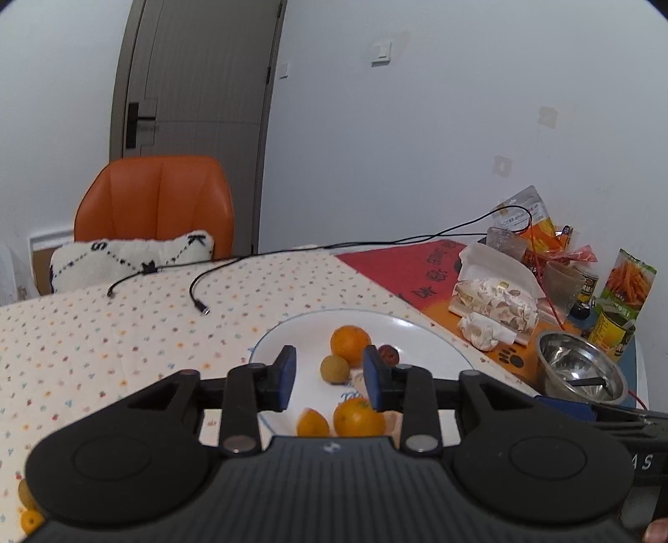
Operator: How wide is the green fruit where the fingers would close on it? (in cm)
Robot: about 2.8 centimeters
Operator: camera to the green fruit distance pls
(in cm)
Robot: about 27.3 centimeters
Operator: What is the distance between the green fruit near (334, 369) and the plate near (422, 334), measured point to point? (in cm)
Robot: about 11.0 centimeters
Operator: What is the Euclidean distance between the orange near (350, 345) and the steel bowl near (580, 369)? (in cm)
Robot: about 32.0 centimeters
